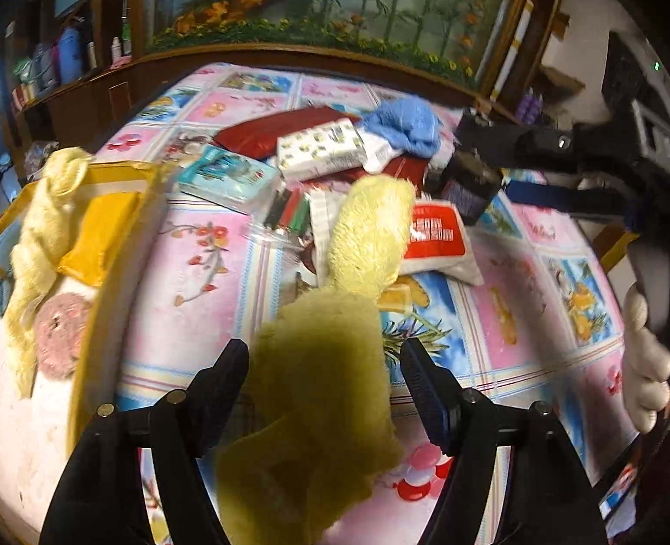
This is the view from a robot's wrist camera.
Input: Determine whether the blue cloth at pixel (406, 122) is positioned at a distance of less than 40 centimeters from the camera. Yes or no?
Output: yes
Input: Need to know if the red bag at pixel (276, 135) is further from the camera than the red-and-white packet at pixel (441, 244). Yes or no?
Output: yes
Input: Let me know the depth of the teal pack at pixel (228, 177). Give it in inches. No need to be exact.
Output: 7 inches
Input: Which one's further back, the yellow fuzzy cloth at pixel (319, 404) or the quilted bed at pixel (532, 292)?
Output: the quilted bed
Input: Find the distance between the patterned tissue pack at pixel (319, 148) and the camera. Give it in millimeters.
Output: 207 millimeters
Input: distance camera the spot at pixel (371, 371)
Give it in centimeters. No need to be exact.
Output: 10 centimeters
